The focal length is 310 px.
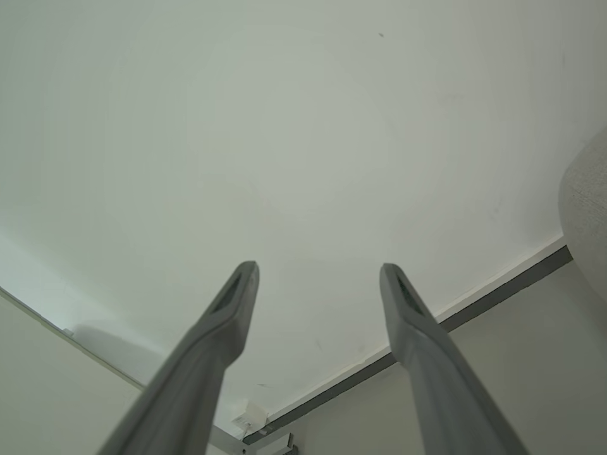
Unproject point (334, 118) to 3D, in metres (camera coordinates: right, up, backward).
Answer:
(0.057, 0.204, -0.594)

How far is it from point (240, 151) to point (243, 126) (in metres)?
0.051

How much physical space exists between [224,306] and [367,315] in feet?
2.411

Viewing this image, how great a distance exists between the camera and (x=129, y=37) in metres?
0.606

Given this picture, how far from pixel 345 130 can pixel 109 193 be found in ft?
1.876

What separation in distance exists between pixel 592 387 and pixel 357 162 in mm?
554

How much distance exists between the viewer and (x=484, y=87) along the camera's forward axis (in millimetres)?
522

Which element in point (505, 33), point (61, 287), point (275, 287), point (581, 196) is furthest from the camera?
point (61, 287)

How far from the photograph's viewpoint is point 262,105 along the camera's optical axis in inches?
24.06

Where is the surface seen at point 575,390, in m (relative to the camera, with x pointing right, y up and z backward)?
(0.444, -0.266, -0.444)

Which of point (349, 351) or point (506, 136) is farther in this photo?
point (349, 351)

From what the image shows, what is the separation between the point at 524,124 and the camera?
531 mm

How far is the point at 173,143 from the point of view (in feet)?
2.230

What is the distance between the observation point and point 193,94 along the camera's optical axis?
62.9cm

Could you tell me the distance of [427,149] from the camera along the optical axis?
582 mm

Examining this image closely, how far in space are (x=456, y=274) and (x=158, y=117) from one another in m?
0.721

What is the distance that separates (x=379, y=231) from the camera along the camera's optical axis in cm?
66.9

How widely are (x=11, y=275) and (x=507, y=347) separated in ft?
4.510

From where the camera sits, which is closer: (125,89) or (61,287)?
(125,89)

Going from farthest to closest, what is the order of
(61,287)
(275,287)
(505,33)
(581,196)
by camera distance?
(61,287), (275,287), (505,33), (581,196)

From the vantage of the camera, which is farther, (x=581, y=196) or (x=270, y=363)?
(x=270, y=363)

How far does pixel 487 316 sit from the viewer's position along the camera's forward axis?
0.686 meters

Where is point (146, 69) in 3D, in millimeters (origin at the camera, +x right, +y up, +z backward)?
(-300, 302, -626)
